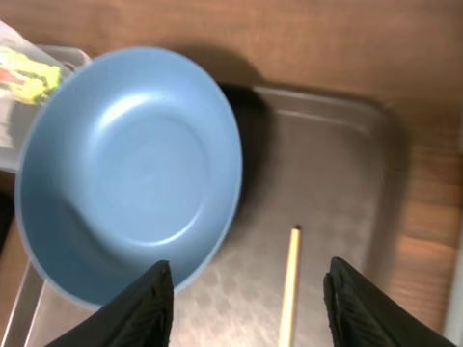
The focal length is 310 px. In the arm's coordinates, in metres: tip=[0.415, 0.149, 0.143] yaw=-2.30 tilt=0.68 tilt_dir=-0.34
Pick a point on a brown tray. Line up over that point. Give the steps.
Brown tray: pixel (325, 143)
Going straight down, the gripper lands at: (302, 255)
Gap right in the picture ≈ 0.020 m
Gap up in the picture ≈ 0.085 m
Picture right, in the arm's axes = (cos(yaw), sin(yaw)) = (cos(-2.30), sin(-2.30)) = (-0.666, -0.746)
Picture up, in the arm's axes = (-sin(yaw), cos(yaw)) = (0.746, -0.666)
Move = gap right * picture right + gap up * picture up = 0.020 * (-0.666, -0.746) + 0.085 * (0.746, -0.666) = (0.050, -0.072) m
Goal = tip + move = (0.415, 0.149) + (0.050, -0.072) = (0.465, 0.077) m
Length of the move = sqrt(0.050^2 + (-0.072)^2) = 0.088 m
Lined up to begin with (within 0.02 m)? 0.088 >= 0.02, so no
